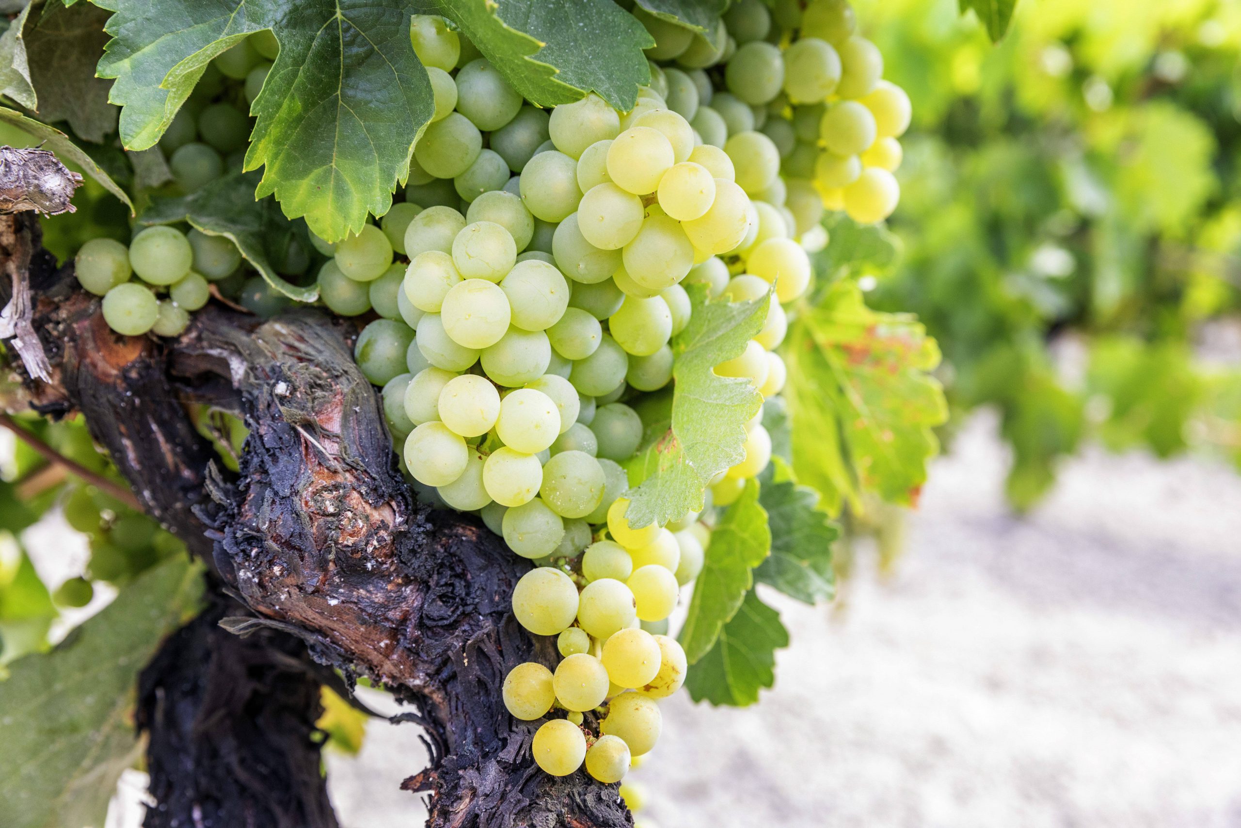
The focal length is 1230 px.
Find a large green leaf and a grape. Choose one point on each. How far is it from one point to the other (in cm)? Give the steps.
Large green leaf: at (696, 411), depth ~ 28.3 cm
Grape: at (720, 220), depth ~ 27.4 cm
Difference across the image ~ 4.3 cm
Depth difference = 28.3 - 27.4 = 0.9 cm
Distance = sqrt(difference across the image**2 + depth difference**2) = sqrt(4.3**2 + 0.9**2) = 4.4 cm
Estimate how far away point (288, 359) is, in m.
0.293
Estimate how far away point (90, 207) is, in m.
0.336
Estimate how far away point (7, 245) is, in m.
0.295
